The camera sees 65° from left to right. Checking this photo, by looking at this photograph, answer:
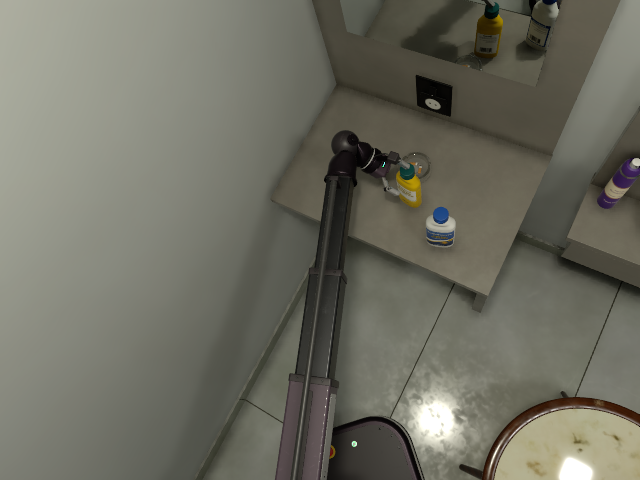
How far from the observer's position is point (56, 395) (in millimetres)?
1167

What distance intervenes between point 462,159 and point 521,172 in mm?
178

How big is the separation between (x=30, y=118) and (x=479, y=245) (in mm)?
1164

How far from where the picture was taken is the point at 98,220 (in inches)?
41.81

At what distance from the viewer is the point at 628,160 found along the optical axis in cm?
127.8

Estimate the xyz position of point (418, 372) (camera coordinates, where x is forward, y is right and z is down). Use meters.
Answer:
(2.145, 0.417, 0.561)

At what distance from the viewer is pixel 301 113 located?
1.659 metres

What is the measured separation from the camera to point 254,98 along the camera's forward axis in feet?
4.547

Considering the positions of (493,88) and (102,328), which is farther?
(493,88)

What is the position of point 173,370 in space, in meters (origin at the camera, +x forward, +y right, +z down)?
(1.601, -0.463, 0.413)

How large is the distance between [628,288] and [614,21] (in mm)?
1403

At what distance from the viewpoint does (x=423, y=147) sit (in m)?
1.622

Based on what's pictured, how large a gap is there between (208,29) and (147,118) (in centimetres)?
24.6

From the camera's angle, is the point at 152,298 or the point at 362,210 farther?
the point at 362,210

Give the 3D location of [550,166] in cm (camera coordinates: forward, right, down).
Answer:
(161.2, 73.4, -23.4)

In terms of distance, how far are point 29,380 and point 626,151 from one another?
151.4 centimetres

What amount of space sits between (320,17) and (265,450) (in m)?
1.716

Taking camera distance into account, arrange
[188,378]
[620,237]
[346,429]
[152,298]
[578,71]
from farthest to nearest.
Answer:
1. [346,429]
2. [188,378]
3. [620,237]
4. [152,298]
5. [578,71]

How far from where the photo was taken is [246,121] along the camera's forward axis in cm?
139.7

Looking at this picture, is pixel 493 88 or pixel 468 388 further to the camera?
pixel 468 388

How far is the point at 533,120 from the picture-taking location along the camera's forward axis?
1411mm

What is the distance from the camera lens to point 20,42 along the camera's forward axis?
30.43 inches

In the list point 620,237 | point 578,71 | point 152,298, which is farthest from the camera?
point 620,237
